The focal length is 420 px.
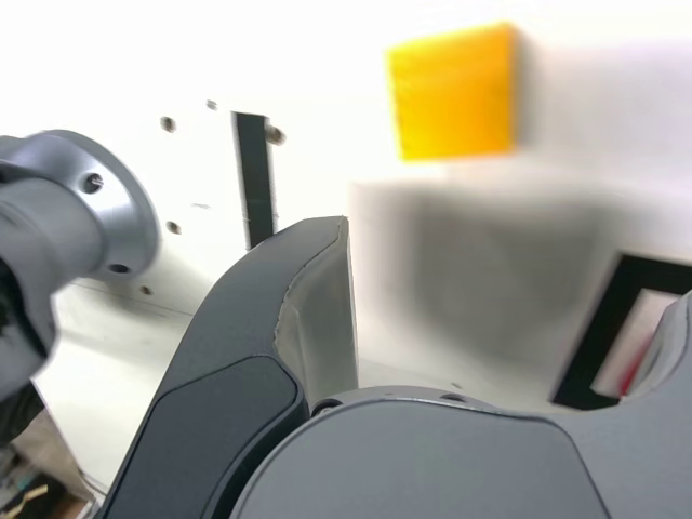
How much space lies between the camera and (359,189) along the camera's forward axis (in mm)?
214

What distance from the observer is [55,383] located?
436 mm

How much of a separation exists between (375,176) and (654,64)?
11.6 centimetres

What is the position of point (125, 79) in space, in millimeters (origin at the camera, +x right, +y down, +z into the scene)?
(-115, -96, 222)

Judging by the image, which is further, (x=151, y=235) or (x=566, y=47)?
(x=151, y=235)

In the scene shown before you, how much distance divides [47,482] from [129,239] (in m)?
3.48

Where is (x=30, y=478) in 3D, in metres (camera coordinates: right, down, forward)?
(-2.064, 1.445, 2.771)

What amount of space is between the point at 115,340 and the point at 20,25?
23.6 centimetres

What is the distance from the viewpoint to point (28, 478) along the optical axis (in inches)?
108.78

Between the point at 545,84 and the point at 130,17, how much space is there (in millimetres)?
193

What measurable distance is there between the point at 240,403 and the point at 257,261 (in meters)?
0.04

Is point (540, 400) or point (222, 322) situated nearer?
point (222, 322)

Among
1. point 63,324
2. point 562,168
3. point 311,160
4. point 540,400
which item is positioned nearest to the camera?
point 562,168

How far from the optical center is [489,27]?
161mm

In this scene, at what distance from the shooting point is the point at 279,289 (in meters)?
0.09

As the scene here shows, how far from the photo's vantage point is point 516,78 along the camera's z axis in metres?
0.17

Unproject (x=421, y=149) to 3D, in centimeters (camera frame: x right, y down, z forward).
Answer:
(2.9, -4.1, 15.7)

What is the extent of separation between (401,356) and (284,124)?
6.06 inches

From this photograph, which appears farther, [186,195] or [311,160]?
[186,195]

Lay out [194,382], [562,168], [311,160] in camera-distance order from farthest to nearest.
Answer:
[311,160] > [562,168] > [194,382]

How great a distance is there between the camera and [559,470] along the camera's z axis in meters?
0.05

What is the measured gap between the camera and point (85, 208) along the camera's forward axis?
24.6 centimetres

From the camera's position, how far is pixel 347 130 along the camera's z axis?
0.20m
